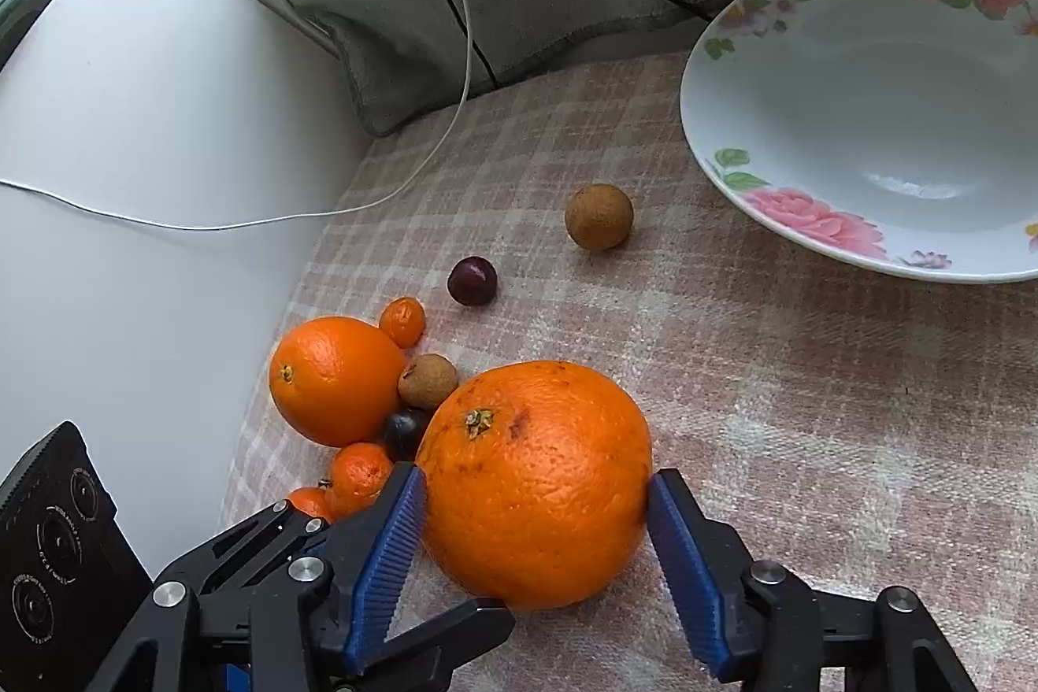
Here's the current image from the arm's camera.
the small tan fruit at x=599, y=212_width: 3 centimeters
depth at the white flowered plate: 12 centimeters
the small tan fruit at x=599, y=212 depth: 18 centimeters
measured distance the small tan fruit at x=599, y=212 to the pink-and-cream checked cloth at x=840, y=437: 12 centimeters
